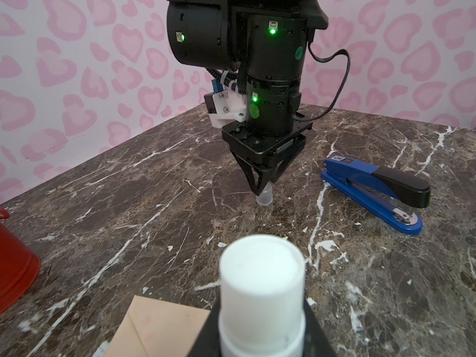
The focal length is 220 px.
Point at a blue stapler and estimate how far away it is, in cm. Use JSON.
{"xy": [361, 179], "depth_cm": 30.4}
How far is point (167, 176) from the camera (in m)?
0.408
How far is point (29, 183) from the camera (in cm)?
43.3
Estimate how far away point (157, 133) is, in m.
0.552
